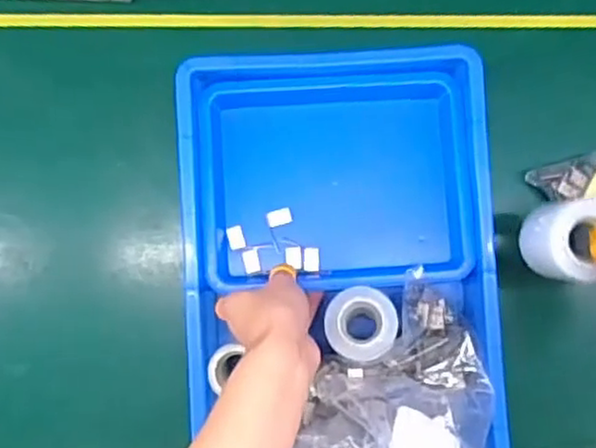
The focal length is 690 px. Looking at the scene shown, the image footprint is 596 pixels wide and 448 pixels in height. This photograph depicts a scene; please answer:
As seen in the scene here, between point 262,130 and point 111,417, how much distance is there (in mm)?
275

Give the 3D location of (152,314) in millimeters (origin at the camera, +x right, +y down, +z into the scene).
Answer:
(-127, 79, 608)

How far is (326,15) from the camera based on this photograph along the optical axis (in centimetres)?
66.3

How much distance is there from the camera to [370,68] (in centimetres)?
57.9

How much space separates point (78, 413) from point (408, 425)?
278mm

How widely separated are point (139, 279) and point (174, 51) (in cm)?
21.2

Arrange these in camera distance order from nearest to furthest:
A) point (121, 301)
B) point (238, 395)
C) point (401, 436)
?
point (238, 395)
point (401, 436)
point (121, 301)

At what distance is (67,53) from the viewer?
0.64 metres

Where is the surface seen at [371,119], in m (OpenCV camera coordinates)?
(0.063, -0.089, 0.589)

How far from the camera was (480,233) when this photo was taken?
0.55 meters

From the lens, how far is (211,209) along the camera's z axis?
56.3 centimetres

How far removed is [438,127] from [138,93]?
274mm

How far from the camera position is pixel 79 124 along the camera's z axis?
63.6 cm

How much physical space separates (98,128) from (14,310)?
0.17 m

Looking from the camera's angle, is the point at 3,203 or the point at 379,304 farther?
the point at 3,203

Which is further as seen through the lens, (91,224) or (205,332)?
(91,224)

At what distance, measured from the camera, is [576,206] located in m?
0.47

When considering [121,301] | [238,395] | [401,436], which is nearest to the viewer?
[238,395]

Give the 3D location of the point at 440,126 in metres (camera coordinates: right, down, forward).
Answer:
(0.121, -0.083, 0.583)

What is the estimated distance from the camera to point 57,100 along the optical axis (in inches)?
25.04

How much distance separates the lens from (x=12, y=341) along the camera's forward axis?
60.4cm

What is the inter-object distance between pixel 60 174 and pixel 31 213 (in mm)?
42
